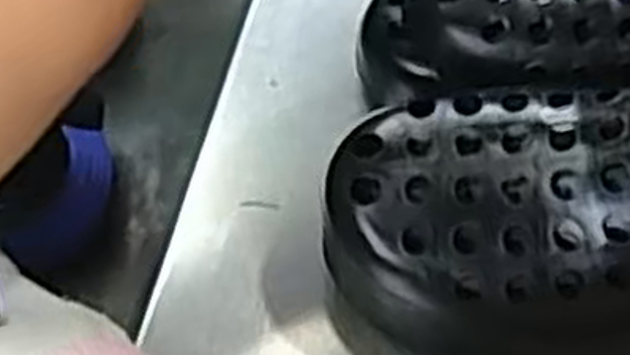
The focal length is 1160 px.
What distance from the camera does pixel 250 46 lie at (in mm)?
431

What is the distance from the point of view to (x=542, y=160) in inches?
13.23

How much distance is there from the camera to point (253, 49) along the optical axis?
430 mm

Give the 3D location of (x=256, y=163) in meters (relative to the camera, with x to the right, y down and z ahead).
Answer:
(-0.021, -0.005, 0.414)

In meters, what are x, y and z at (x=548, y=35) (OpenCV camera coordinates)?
(0.075, -0.045, 0.368)

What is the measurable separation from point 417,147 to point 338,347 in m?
0.081

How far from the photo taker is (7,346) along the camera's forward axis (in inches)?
11.66

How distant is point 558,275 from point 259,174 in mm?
122

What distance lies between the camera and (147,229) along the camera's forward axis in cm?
43.7

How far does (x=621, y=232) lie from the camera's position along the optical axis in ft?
1.078

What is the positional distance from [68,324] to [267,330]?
92 millimetres

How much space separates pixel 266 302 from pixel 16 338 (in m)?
0.112

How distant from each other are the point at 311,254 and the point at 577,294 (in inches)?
4.02

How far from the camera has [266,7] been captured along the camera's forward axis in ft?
1.436

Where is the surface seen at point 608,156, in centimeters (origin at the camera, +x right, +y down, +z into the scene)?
(8.4, -0.6, 32.9)

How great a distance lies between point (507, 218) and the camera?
1.102ft

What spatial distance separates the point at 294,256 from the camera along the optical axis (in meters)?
0.402

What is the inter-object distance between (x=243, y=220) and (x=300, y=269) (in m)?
0.026
